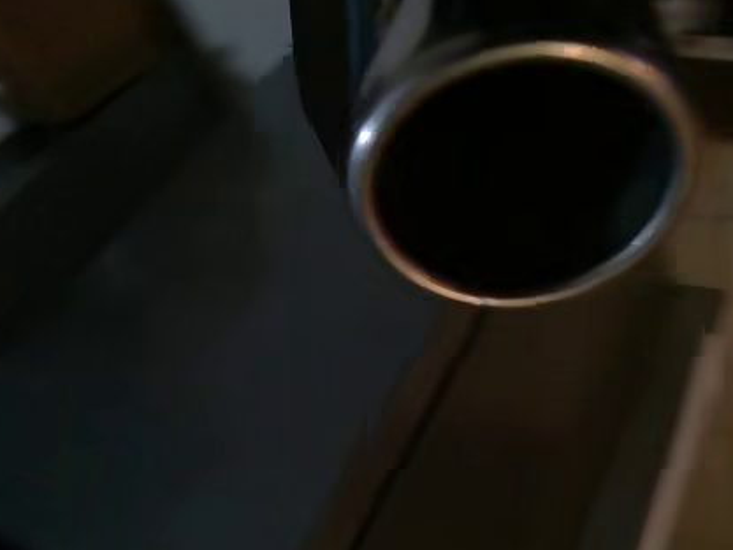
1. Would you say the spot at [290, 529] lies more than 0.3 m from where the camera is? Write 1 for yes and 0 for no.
1
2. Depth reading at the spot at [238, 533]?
In this image, the depth of the spot at [238, 533] is roughly 0.498 m.
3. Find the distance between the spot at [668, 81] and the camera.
From where the picture was taken, the spot at [668, 81] is about 0.075 m away.
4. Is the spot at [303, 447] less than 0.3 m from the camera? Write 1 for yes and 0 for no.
0
